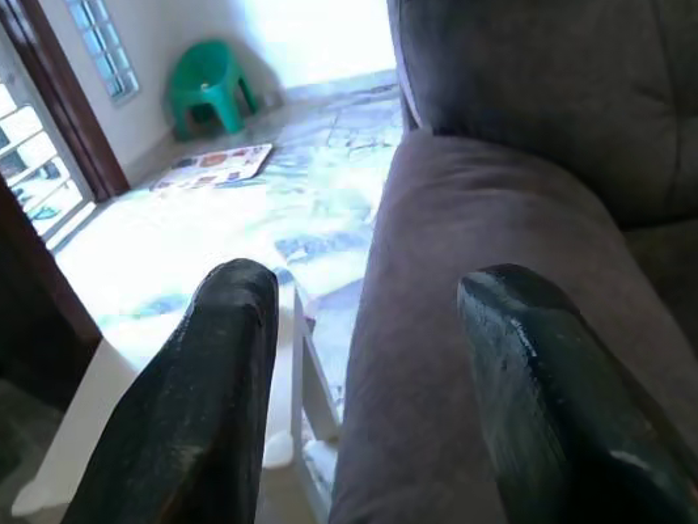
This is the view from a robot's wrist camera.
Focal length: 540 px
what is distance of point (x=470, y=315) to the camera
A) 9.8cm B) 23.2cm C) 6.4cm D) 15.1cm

A)

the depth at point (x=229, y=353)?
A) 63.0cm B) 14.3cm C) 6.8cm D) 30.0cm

C)

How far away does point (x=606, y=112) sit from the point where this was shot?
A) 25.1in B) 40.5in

A)

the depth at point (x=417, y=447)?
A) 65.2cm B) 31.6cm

B)

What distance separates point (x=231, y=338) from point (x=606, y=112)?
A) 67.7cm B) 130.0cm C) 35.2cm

A)

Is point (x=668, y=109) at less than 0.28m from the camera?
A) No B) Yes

A)

